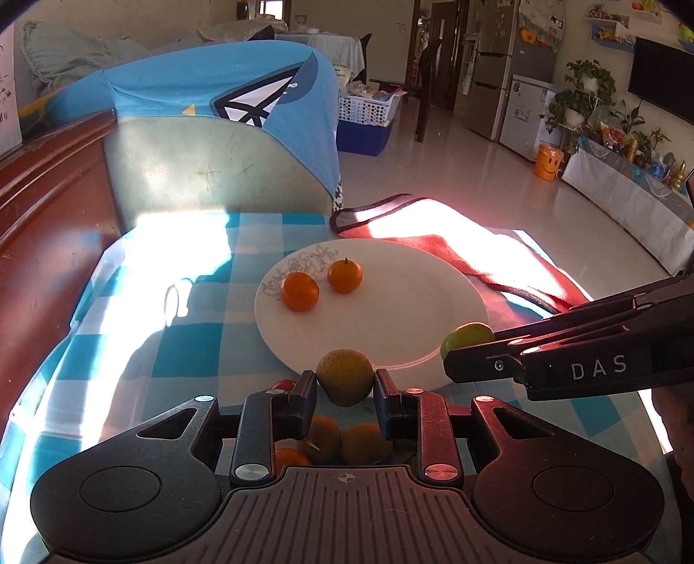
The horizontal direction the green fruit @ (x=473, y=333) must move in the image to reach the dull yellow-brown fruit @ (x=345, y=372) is left.
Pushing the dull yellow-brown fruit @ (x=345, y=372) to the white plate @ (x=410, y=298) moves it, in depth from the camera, farther
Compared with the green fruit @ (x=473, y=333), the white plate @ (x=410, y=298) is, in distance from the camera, farther.
